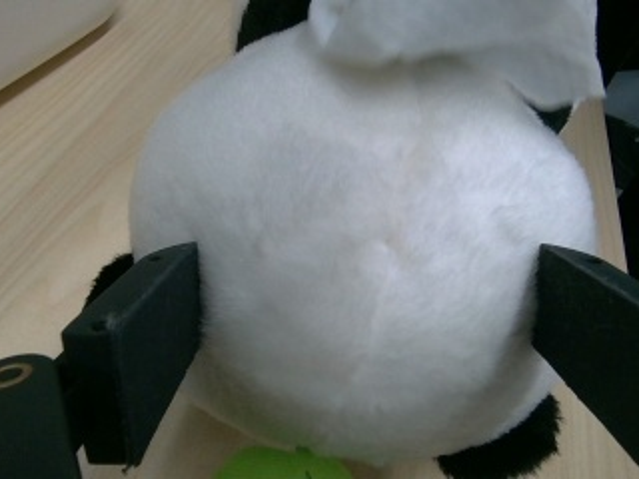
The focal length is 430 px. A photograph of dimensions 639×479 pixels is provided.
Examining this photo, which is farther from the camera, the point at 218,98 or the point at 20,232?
the point at 20,232

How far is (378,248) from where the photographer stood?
0.077m

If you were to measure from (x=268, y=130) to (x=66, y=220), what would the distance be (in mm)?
148

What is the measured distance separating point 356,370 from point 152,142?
0.067m

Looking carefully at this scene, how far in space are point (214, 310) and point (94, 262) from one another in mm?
121

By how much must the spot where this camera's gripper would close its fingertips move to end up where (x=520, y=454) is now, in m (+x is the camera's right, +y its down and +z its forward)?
(0.064, 0.075, 0.049)

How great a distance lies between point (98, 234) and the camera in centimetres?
18.9

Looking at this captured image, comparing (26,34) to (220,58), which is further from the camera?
(220,58)

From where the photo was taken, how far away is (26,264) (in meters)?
0.178

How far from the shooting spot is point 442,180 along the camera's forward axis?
80mm

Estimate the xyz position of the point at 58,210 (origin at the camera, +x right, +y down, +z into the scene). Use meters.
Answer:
(-0.116, -0.013, 0.193)

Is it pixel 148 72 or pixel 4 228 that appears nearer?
pixel 4 228

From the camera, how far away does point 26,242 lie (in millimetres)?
183

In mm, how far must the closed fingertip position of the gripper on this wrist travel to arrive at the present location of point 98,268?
125

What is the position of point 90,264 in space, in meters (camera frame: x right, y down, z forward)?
(-0.095, 0.010, 0.181)

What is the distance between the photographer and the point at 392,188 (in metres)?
0.079

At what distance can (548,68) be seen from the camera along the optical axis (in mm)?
86

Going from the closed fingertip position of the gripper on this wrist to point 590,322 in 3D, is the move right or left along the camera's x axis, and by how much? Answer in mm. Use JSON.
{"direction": "right", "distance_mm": 33}

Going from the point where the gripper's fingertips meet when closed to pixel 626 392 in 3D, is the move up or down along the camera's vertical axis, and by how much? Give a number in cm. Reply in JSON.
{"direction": "down", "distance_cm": 1.7}

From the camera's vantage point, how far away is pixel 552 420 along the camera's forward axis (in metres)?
0.170

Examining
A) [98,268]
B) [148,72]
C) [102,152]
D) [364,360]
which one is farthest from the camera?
[148,72]

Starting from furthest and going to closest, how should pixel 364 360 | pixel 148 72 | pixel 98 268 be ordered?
pixel 148 72, pixel 98 268, pixel 364 360

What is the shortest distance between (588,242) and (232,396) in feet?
0.272

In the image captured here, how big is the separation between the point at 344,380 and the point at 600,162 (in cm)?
26.2

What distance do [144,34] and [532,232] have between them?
0.883 ft

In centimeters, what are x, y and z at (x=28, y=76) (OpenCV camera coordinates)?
(-15.8, -8.9, 23.5)

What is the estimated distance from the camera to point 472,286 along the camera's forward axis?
0.258 feet
